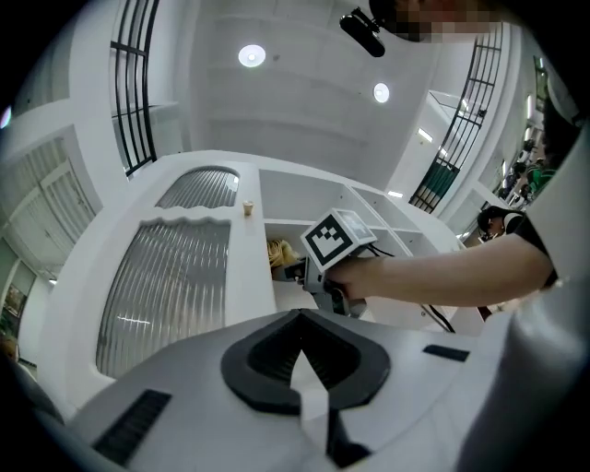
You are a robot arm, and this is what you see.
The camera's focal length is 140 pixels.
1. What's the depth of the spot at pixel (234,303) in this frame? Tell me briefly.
The distance from the camera to the spot at pixel (234,303) is 5.6 in.
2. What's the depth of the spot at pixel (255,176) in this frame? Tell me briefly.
The distance from the camera to the spot at pixel (255,176) is 15.1 in.
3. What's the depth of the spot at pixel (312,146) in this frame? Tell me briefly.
The distance from the camera to the spot at pixel (312,146) is 117.9 in.
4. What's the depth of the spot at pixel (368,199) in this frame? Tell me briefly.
The distance from the camera to the spot at pixel (368,199) is 26.9 in.
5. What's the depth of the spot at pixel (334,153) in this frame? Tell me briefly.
The distance from the camera to the spot at pixel (334,153) is 125.9 in.
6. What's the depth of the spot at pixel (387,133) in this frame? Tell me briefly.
The distance from the camera to the spot at pixel (387,133) is 110.4 in.
